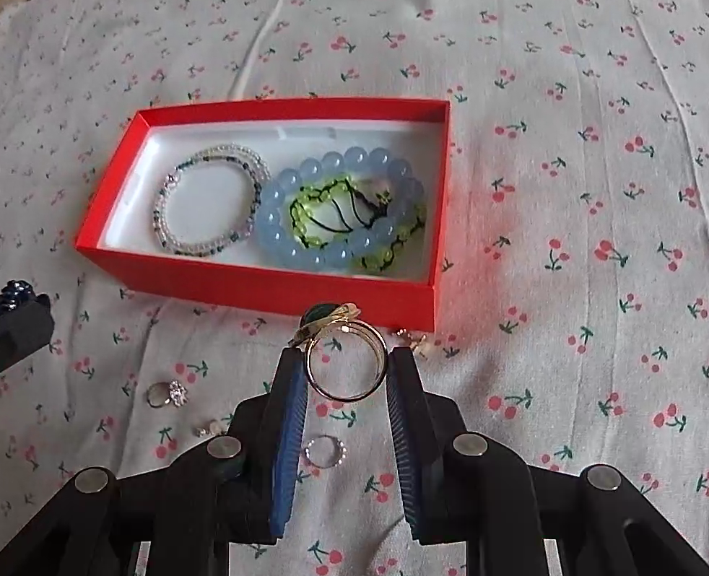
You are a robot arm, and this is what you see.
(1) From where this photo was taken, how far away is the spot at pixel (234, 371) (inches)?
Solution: It's roughly 8.4 in from the lens.
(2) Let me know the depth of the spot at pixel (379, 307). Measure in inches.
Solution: Maybe 7.2 in.
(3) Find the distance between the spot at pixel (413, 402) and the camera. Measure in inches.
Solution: Roughly 3.7 in from the viewpoint.
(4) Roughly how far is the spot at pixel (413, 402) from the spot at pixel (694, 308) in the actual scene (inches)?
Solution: I'd say 6.8 in.
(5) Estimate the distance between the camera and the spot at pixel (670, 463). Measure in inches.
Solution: Approximately 6.0 in.
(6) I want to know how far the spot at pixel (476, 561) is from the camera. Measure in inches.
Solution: Estimated at 2.1 in.
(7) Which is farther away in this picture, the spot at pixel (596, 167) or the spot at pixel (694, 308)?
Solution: The spot at pixel (596, 167), I'd say.
